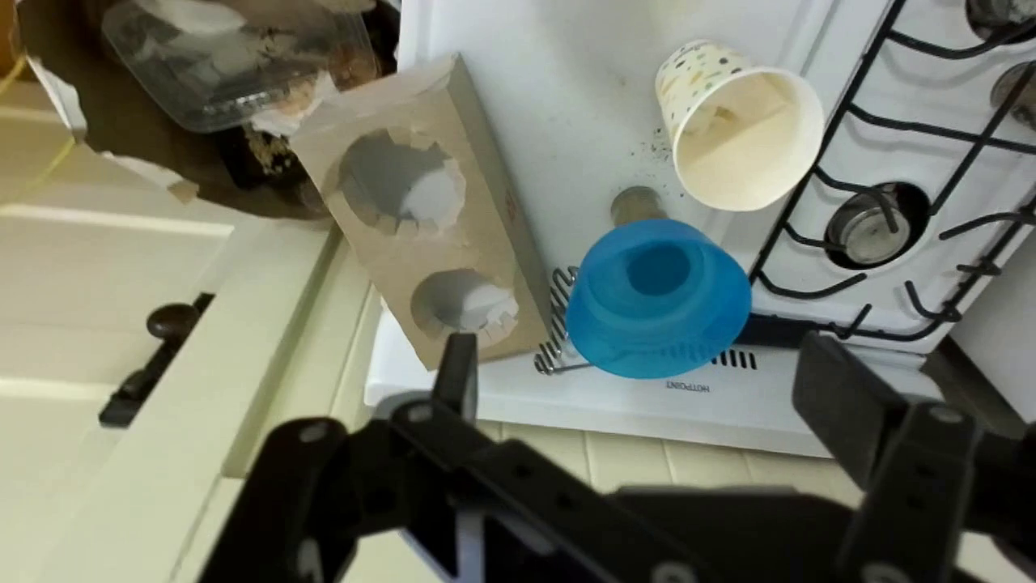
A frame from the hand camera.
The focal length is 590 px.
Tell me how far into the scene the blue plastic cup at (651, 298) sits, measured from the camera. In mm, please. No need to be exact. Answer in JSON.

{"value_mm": 431}

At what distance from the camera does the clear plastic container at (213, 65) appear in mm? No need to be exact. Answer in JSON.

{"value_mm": 623}

